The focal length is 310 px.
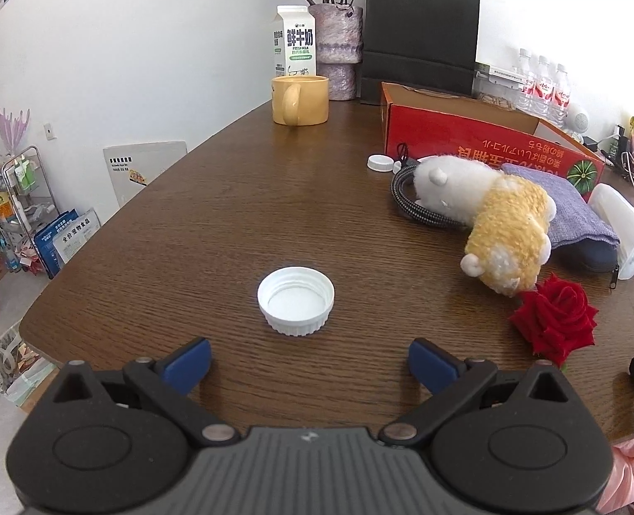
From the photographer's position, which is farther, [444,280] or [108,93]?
[108,93]

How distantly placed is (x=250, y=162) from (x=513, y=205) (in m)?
0.28

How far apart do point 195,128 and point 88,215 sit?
76.9 cm

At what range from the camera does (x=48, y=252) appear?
1034mm

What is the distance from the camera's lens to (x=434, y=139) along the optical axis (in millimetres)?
324

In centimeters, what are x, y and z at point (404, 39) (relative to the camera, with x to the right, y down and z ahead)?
(19.3, -47.5, 53.6)

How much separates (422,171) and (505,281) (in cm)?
10.8

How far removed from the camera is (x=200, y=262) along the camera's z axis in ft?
0.69

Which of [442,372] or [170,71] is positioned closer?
[442,372]

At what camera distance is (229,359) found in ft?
0.49

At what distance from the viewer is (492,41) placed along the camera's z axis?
551 millimetres

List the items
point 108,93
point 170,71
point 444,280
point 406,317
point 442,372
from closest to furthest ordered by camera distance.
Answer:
point 442,372, point 406,317, point 444,280, point 170,71, point 108,93

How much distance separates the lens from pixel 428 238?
23.4 centimetres

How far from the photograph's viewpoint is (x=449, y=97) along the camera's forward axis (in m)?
0.47

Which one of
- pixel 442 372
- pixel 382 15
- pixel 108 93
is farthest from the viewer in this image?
pixel 108 93

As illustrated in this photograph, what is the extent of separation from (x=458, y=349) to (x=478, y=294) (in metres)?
0.05

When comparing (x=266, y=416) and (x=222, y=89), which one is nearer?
(x=266, y=416)

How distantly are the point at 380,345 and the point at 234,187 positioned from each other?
0.706ft

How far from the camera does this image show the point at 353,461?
0.05 m

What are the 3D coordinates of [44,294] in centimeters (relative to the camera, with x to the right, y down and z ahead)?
(-21.8, 2.8, 17.7)

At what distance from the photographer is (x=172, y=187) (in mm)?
302

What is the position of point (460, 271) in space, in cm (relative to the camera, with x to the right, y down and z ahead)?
(10.2, 1.0, 20.4)

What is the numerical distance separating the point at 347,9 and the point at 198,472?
737 mm
